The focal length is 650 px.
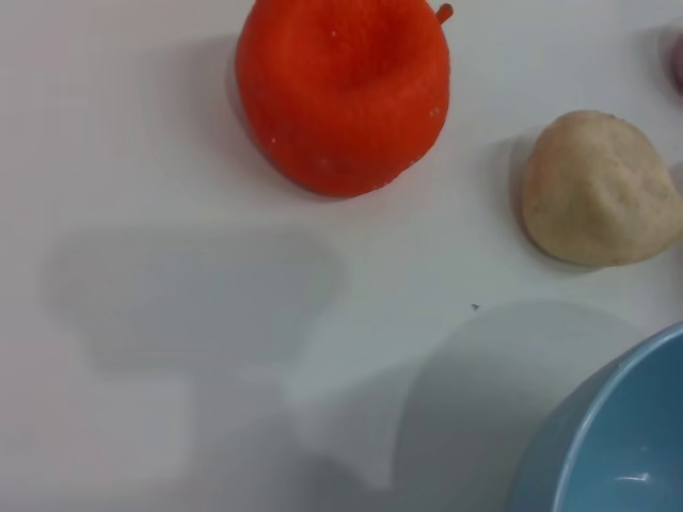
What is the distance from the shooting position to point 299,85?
0.724ft

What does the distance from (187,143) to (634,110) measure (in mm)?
215

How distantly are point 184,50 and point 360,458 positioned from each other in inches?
6.97

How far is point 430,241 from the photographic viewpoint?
0.861 ft

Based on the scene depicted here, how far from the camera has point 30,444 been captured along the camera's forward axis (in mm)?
199

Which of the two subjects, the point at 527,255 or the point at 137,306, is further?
the point at 527,255

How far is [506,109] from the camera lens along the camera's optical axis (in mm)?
301

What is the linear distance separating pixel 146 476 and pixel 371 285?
0.337 feet

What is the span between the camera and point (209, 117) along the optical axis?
0.858 ft

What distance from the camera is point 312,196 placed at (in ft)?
0.846

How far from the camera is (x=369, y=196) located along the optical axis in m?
0.264

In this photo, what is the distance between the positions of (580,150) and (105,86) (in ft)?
0.612

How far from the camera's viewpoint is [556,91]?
31.3 cm

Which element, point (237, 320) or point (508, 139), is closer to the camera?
point (237, 320)

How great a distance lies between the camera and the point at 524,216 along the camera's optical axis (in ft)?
0.883

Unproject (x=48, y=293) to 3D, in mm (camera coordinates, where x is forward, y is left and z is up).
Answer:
(219, 95, -12)

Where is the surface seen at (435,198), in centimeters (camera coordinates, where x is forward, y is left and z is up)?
(27.1, -4.2, 2.5)

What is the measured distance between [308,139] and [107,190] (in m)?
0.077

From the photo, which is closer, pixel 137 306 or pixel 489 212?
pixel 137 306

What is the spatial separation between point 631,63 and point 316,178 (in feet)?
0.636

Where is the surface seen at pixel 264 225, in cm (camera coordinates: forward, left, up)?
(24.8, 2.7, 1.3)
